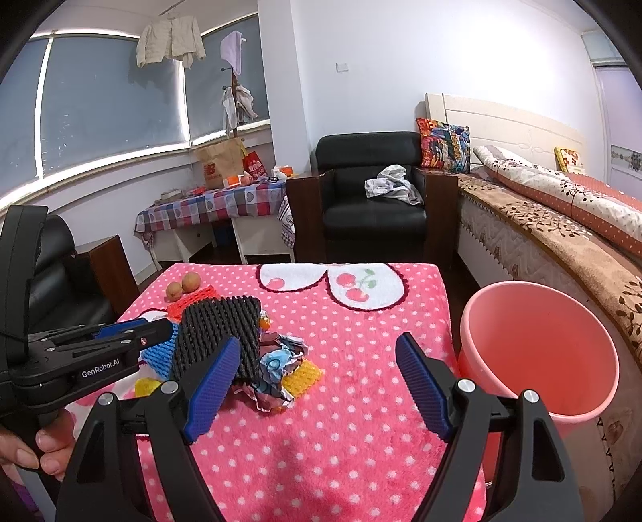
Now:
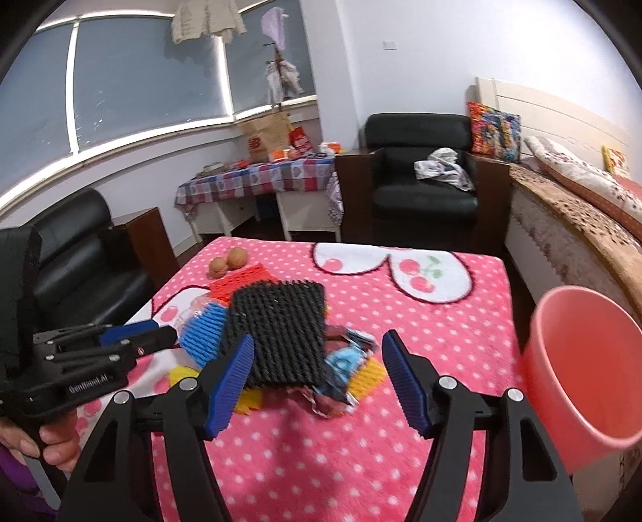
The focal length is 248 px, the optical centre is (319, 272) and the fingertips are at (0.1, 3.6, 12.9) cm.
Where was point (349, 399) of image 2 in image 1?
[285, 395]
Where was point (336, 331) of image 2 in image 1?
[270, 337]
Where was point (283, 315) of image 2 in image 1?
[224, 326]
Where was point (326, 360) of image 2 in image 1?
[261, 361]
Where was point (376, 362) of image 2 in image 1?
[311, 364]
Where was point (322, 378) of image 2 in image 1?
[258, 376]
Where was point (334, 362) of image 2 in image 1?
[267, 362]
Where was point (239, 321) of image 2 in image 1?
[188, 332]
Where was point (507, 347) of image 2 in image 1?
[438, 343]
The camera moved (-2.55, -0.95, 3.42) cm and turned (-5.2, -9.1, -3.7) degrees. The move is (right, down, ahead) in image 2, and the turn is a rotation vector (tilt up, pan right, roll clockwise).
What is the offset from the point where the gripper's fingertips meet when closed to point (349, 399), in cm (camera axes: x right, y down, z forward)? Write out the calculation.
Match in image 1: (285, 395)
Lens distortion: large, but it mostly cancels out here
Without the rotation = (285, 395) rotated by (5.2, 9.1, 3.7) degrees = (318, 366)
Shift in y = 366 − 399 = -33 px
Pixels from centre = 366 − 272 = 94 px
Depth = (focal length × move down − pixels from centre × move ahead) ÷ shift = (248 × (-0.95) − 94 × 3.42) ÷ (-33) = (-235.6 − 321.48) ÷ (-33) = -557.08 ÷ (-33) = 16.9 cm
Right of the camera ≈ 2.3 cm
Down from the camera ≈ 9.5 cm
From the fingertips = (right, down, depth) − fingertips = (2.3, 9.5, 16.9) − (0.1, 3.6, 12.9) = (2.2, 5.9, 4.0) cm
If I closed now, would that point be between the fingertips? no
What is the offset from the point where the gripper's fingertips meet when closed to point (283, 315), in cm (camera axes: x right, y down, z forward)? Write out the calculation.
Match in image 1: (224, 326)
Lens distortion: too large to triangulate
Estimated depth ≈ 18.6 cm
Right of the camera = (x − centre x) × depth ÷ focal length = (283 − 319) × 18.6 ÷ 248 = -2.7 cm
Down from the camera = (y − centre y) × depth ÷ focal length = (315 − 272) × 18.6 ÷ 248 = 3.2 cm
From the fingertips = (right, down, depth) − fingertips = (-2.7, 3.2, 18.6) − (0.1, 3.6, 12.9) = (-2.8, -0.4, 5.7) cm
If I closed now, would that point be between the fingertips? no
